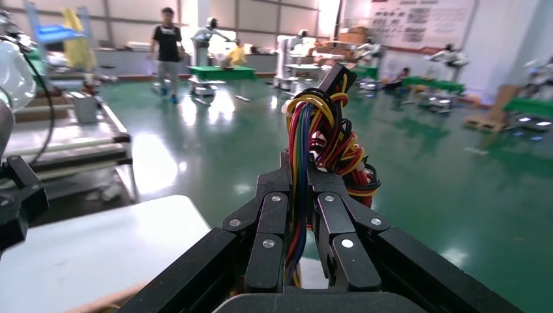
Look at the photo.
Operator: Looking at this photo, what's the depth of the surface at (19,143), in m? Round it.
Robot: 1.21 m
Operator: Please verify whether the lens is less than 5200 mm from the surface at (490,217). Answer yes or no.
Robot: yes
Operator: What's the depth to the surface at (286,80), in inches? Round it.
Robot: 252 in
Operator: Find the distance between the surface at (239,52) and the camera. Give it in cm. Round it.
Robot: 618 cm
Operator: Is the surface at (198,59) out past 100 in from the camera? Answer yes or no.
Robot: yes
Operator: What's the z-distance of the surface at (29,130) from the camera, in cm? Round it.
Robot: 137 cm
